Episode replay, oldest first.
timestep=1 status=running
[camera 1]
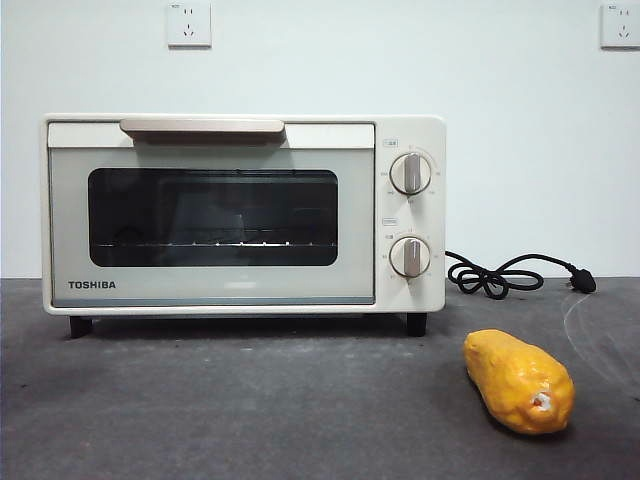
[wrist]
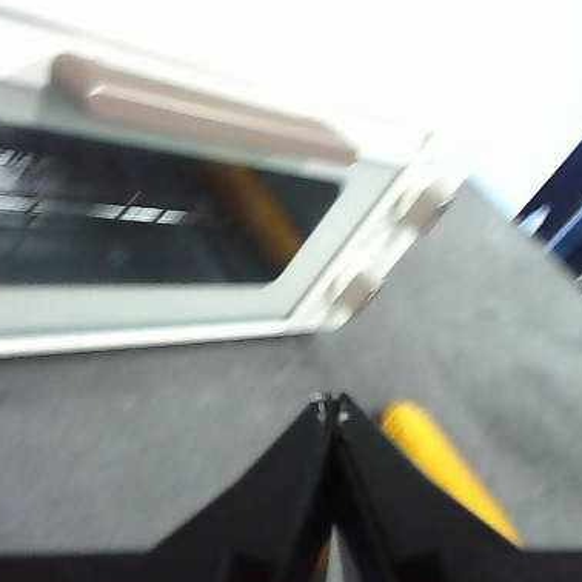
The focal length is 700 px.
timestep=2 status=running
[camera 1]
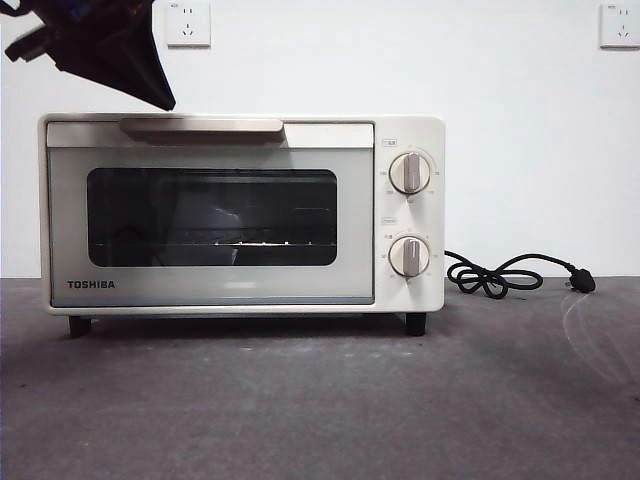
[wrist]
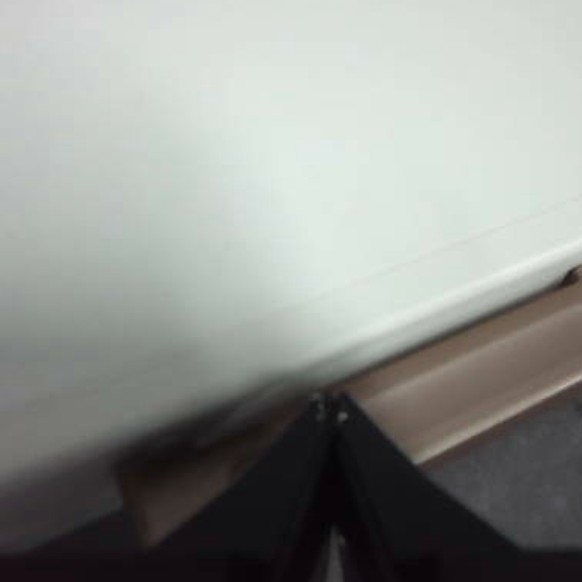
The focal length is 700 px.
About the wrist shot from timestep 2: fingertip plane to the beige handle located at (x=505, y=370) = 40 millimetres.
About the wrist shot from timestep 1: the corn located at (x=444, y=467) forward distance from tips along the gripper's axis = 271 millimetres.
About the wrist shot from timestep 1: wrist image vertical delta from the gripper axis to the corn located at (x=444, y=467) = Down 199 millimetres.
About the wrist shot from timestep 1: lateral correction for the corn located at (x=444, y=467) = Right.
